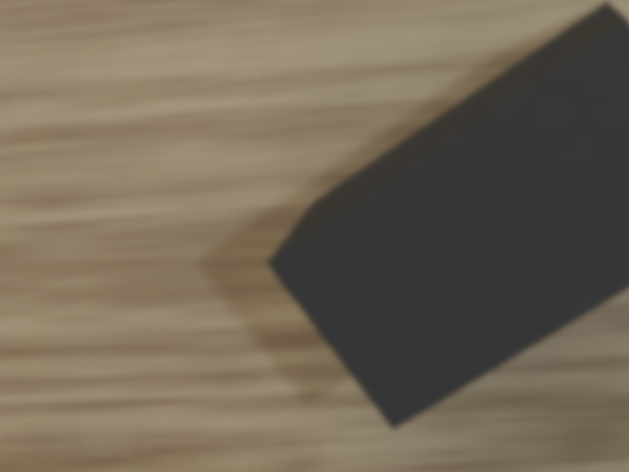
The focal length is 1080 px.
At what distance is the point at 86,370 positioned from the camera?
0.32m

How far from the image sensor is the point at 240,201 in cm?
30.1

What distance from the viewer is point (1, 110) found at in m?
0.31

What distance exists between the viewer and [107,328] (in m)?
0.32

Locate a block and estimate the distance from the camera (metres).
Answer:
(506, 219), 0.228 metres

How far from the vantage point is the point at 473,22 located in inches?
10.86

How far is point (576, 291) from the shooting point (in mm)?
229

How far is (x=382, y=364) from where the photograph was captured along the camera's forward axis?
242mm
